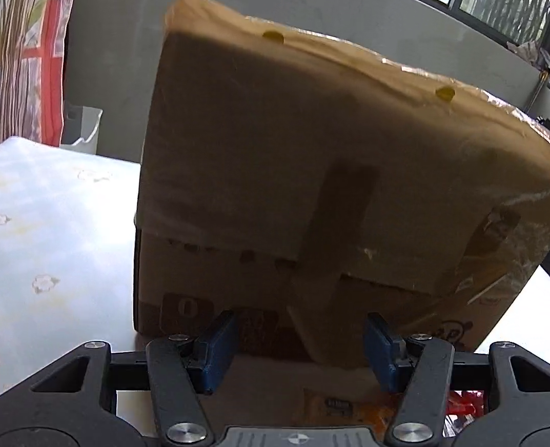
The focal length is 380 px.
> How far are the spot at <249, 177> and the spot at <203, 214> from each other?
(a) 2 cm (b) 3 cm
b
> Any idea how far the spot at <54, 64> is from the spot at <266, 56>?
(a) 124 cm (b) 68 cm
b
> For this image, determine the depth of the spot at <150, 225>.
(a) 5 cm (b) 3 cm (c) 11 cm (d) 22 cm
d
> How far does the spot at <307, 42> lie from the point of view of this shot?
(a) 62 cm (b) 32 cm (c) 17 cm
c
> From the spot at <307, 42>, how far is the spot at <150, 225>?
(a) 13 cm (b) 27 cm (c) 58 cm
a
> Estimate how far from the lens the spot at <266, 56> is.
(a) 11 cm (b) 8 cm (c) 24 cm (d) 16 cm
d
